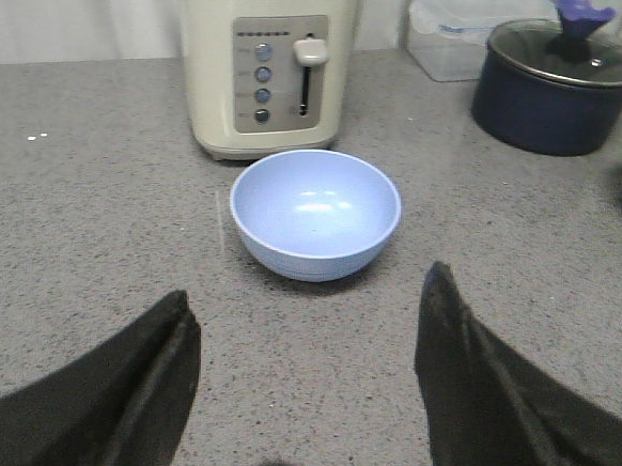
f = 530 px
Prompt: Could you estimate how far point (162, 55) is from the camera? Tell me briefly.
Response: Roughly 70 centimeters from the viewpoint.

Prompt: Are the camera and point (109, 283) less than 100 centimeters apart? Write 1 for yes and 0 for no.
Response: 1

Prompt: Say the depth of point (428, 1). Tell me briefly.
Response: 71 centimeters or so.

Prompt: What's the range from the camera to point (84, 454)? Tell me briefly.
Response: 7 centimeters from the camera.

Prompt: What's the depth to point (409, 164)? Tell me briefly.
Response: About 55 centimeters from the camera.

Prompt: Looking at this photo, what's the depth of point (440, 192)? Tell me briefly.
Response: Depth: 52 centimeters.

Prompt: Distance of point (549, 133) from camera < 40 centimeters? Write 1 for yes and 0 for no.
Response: 0

